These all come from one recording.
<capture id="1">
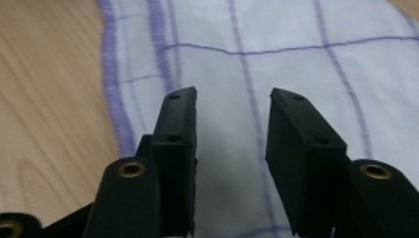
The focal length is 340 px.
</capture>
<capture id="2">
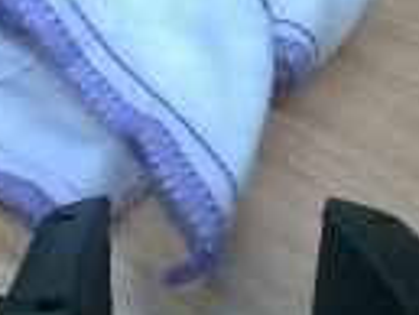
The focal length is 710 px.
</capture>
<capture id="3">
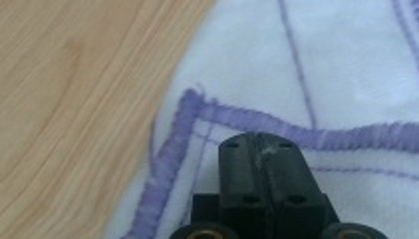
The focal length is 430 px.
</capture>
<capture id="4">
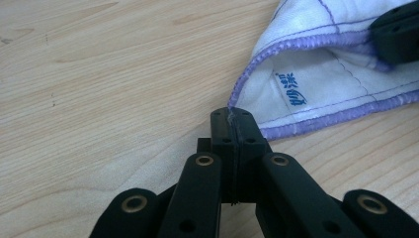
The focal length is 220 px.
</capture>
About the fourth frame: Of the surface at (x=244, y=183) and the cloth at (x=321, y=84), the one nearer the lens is the surface at (x=244, y=183).
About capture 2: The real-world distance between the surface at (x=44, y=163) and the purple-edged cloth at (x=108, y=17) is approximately 3.4 cm.
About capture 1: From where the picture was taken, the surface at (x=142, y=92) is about 15.4 cm away.
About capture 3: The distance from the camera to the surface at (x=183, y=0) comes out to 15.9 cm.
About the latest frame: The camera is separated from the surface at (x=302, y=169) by 6.6 cm.
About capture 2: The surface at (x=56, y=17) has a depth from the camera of 15.1 cm.
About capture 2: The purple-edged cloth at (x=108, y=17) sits 15.1 cm from the camera.
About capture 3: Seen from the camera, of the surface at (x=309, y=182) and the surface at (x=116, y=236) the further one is the surface at (x=116, y=236).
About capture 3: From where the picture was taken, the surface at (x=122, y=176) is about 12.9 cm away.
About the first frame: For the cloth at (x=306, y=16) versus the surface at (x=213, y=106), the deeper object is the cloth at (x=306, y=16).
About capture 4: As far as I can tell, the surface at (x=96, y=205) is 10.5 cm from the camera.
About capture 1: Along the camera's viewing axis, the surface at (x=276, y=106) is 9.5 cm out.
